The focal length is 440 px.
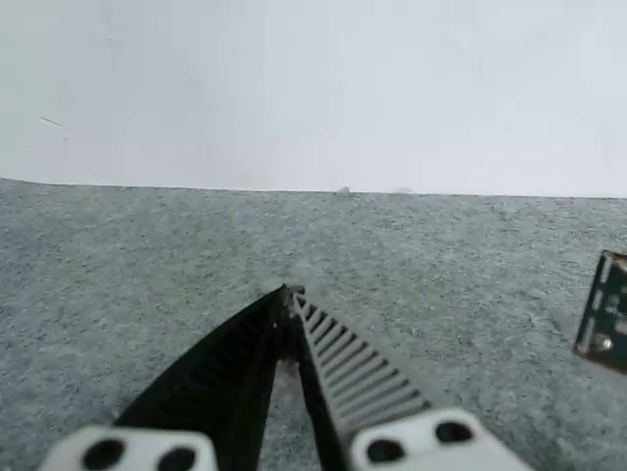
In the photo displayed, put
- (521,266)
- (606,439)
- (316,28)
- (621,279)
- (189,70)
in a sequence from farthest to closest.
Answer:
1. (189,70)
2. (316,28)
3. (521,266)
4. (606,439)
5. (621,279)

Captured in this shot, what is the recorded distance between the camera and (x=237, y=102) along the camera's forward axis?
1.423 feet

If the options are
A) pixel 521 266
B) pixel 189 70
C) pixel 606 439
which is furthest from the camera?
pixel 189 70

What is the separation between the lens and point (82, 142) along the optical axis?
47.3cm

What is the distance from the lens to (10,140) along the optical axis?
480mm

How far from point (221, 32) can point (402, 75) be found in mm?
168

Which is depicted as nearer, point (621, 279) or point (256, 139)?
point (621, 279)

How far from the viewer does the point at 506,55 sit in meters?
0.390

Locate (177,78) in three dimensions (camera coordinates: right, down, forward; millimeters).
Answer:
(-131, -151, 428)

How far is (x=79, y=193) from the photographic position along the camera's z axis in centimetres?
48.1

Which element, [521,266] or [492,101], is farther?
[492,101]

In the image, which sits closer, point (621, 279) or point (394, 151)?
point (621, 279)

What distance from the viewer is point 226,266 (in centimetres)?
36.2

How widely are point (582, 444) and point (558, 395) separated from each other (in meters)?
0.030

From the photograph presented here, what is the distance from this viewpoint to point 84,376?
0.886ft

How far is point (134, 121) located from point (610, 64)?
450 millimetres

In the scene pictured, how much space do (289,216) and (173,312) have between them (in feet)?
0.507

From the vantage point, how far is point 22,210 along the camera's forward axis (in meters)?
0.453

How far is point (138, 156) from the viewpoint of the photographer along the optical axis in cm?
47.5

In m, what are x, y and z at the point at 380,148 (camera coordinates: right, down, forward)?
(0.067, -0.088, 0.444)

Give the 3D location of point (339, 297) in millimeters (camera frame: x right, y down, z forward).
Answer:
(19, 46, 326)

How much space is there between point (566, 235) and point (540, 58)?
156 mm

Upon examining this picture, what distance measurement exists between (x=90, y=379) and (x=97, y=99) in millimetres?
298
